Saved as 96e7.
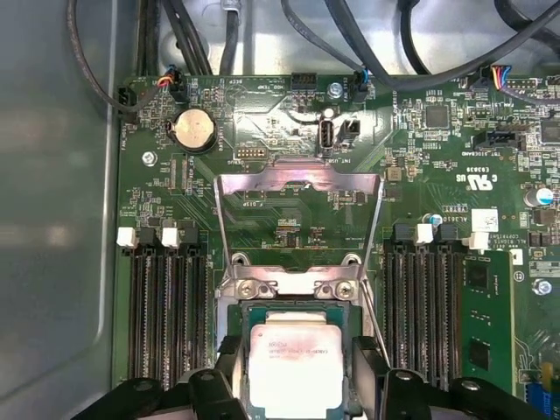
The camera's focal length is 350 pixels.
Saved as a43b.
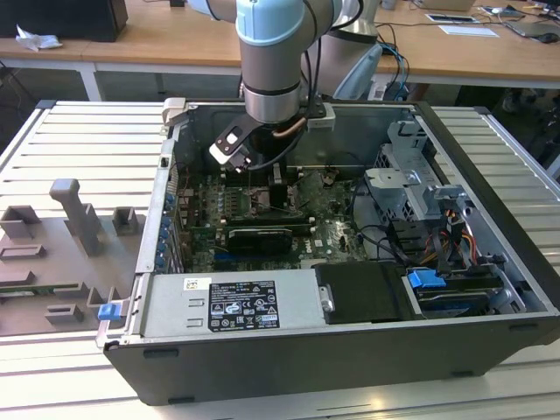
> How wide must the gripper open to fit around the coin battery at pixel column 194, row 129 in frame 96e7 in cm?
2.2
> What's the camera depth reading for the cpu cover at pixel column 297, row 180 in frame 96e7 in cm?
17.1
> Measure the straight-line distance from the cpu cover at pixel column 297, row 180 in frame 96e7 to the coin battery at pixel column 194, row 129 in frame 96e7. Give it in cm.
5.7
